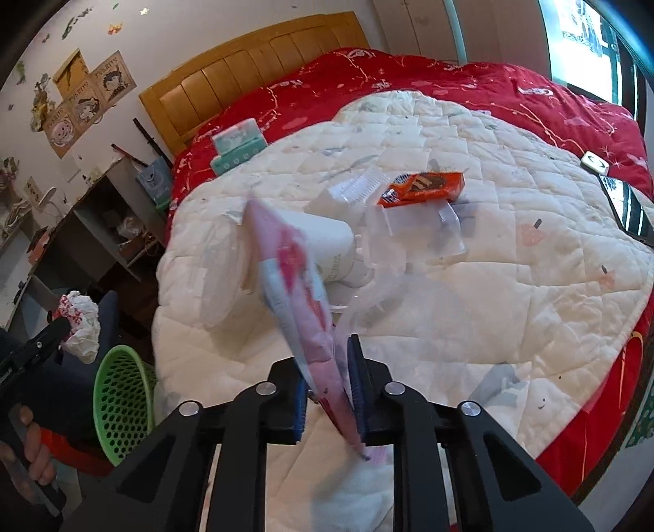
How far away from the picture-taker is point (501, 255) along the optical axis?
0.552 ft

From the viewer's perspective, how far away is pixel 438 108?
480mm

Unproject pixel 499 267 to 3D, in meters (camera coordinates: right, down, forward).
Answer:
(0.136, -0.009, 0.165)

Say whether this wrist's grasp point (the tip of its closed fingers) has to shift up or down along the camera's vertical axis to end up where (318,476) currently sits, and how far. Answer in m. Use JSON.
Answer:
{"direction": "down", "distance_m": 0.083}

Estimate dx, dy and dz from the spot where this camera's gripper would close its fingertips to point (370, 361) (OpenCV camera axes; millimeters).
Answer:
(16, -4, -34)

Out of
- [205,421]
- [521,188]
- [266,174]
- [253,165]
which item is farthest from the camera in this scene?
[253,165]

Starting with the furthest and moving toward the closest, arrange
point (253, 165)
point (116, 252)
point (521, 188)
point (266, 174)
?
point (116, 252), point (253, 165), point (266, 174), point (521, 188)

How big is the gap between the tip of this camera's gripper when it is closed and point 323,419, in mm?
58

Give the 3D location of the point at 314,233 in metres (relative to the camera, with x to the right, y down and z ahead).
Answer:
(-0.009, -0.033, 0.180)

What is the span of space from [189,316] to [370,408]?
23.9 cm

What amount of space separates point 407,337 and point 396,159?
0.280 meters

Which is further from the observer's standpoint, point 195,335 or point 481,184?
point 481,184

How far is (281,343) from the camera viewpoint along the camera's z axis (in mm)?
192

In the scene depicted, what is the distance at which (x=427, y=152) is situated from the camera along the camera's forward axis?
32.9 centimetres

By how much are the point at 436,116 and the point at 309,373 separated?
0.605 meters

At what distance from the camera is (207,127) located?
1226 millimetres

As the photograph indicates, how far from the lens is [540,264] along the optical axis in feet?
0.497

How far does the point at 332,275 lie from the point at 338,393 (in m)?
0.114

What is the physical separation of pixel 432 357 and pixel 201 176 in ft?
2.428

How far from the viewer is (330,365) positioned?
9.2cm

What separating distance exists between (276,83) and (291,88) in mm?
165

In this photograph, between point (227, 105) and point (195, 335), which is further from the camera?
point (227, 105)

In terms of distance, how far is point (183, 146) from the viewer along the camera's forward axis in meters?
1.375

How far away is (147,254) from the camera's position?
4.598ft

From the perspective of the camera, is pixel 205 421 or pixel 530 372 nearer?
pixel 205 421

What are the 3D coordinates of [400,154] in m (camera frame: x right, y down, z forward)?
(0.114, -0.191, 0.344)

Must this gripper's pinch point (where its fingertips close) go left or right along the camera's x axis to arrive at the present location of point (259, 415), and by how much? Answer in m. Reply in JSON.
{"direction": "left", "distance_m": 0.021}
